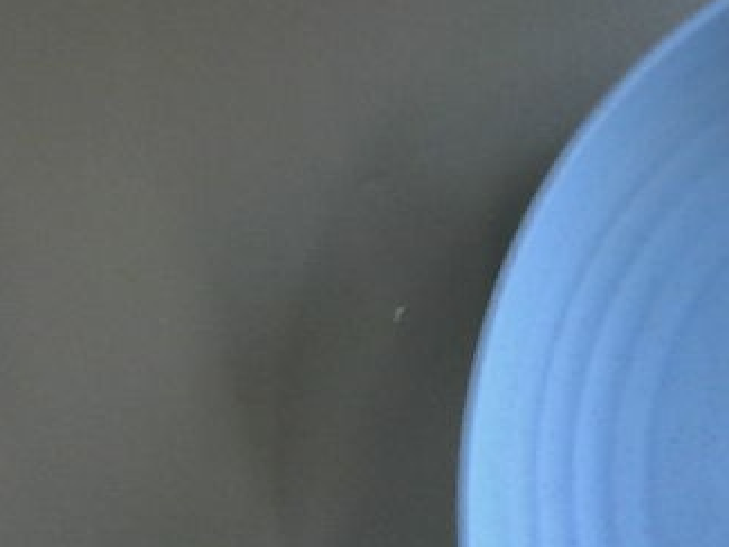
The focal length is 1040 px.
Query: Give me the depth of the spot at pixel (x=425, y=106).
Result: 216 millimetres
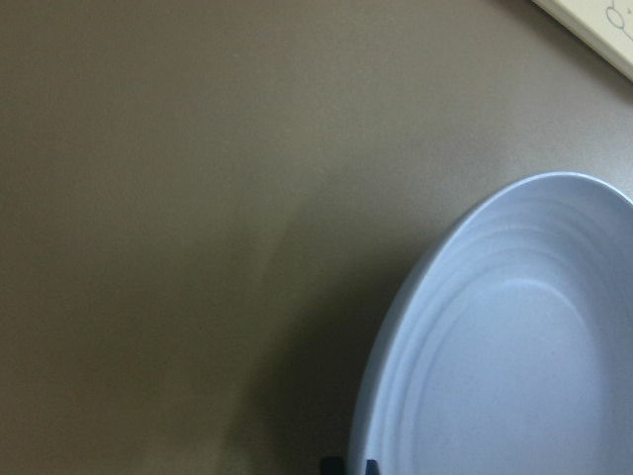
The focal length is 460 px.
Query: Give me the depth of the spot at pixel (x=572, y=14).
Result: 269 millimetres
